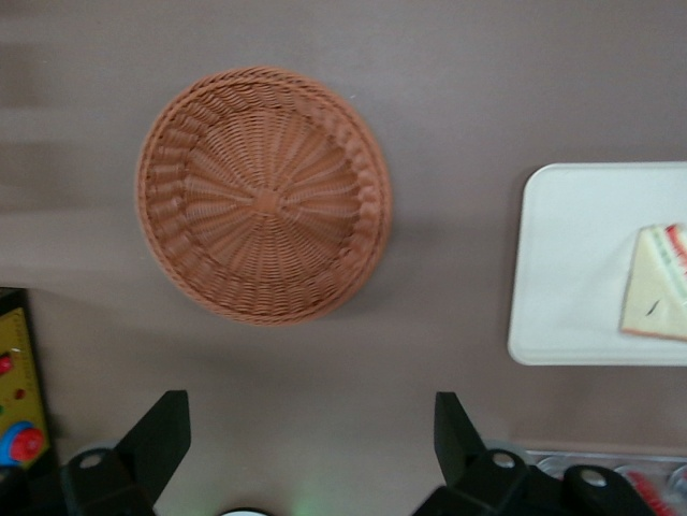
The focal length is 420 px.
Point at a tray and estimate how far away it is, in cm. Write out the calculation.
Pixel: (568, 259)
Endpoints: (597, 163), (597, 363)
Apparent size = 363 − 163 = 200 px
Real size ≈ 26.9 cm
Distance from the camera = focal length × real size ÷ apparent size = 420 × 26.9 ÷ 200 = 56.5 cm
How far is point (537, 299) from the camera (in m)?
0.545
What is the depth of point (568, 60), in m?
0.467
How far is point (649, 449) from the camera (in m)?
0.603
